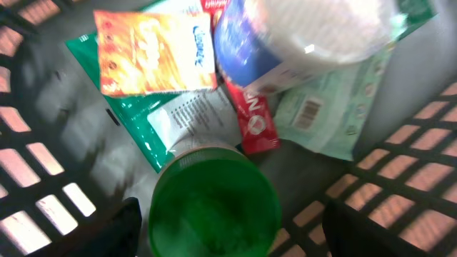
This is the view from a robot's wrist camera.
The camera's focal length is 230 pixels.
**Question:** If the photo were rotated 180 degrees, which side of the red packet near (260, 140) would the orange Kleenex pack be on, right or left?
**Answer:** right

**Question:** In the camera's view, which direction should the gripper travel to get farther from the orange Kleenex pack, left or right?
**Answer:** right

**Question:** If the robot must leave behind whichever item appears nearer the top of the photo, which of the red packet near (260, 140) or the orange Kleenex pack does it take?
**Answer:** the red packet

